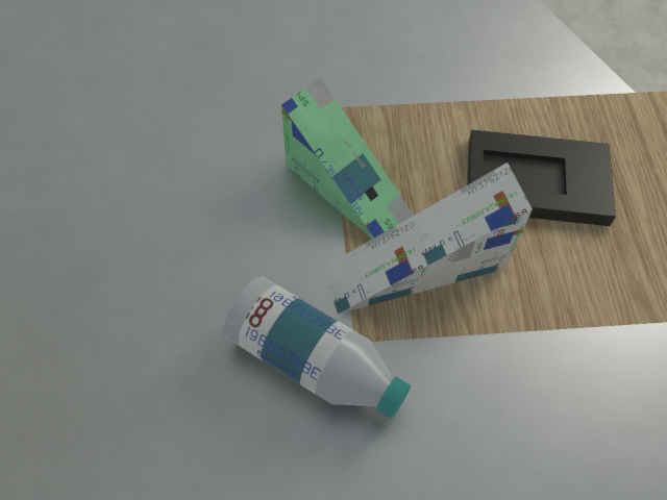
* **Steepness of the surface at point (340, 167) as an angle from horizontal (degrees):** 34
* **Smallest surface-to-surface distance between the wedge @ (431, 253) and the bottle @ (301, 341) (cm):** 2.7
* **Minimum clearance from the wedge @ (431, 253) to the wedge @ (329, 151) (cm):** 0.8
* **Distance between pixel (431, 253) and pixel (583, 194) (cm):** 17.5
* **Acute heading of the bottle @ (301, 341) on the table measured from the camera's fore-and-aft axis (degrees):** 58
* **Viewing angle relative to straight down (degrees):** 31
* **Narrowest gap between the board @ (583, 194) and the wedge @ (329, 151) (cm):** 4.9
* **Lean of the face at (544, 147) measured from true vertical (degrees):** 90
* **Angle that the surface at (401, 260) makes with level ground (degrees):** 31
